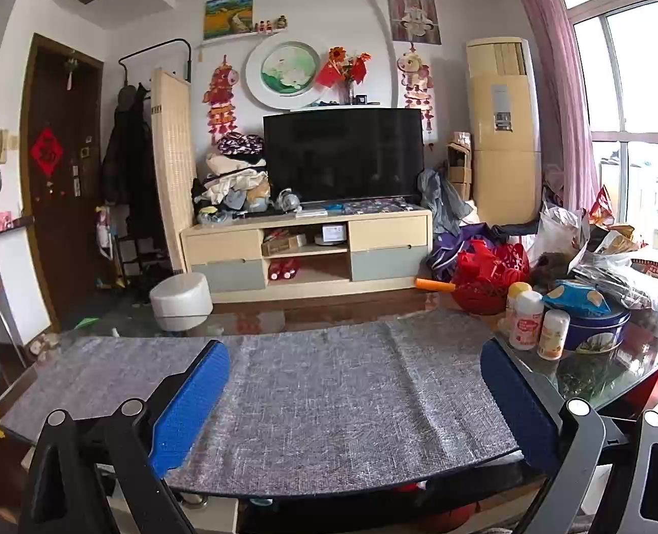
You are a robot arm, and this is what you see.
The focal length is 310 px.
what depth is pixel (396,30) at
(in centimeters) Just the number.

181.6

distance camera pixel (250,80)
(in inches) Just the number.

75.9

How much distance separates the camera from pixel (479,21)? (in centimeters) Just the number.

173.6

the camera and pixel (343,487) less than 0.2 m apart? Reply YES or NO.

NO.

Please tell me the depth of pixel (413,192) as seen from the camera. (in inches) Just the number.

81.1

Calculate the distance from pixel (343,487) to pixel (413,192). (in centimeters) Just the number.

201.1

